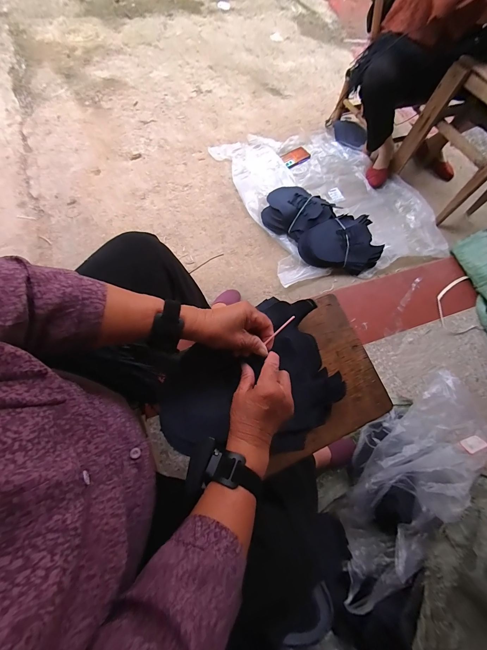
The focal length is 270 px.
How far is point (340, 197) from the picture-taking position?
117.8 centimetres

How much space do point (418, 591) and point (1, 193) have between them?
1.82 meters

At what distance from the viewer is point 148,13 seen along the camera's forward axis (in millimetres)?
1528

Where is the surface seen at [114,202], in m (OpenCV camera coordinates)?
(-0.508, -0.484, 1.072)

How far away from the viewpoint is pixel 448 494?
62.3cm

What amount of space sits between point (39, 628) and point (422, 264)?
4.271ft

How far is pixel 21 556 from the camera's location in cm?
16.6

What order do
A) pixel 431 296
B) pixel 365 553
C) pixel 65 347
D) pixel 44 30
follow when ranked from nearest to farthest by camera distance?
pixel 65 347
pixel 365 553
pixel 431 296
pixel 44 30

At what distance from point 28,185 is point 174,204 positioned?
0.57m

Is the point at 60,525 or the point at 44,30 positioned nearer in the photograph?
the point at 60,525

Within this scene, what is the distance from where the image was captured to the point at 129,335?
338mm

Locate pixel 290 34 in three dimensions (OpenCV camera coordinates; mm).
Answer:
(272, -1680, 1571)

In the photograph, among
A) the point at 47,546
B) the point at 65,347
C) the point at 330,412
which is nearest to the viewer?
the point at 47,546

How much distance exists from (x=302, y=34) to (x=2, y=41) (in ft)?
5.18

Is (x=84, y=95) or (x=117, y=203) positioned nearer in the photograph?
(x=117, y=203)

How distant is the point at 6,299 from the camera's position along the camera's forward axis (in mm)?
250

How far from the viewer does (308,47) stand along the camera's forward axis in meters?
1.52

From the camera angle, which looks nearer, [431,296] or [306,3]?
[431,296]

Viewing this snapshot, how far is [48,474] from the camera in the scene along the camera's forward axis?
0.19m

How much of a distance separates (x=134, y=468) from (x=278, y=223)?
953mm

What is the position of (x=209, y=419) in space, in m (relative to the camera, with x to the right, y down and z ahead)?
(-0.052, 0.142, 0.412)

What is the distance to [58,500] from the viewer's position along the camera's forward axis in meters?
0.19

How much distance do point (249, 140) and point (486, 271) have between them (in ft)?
3.67
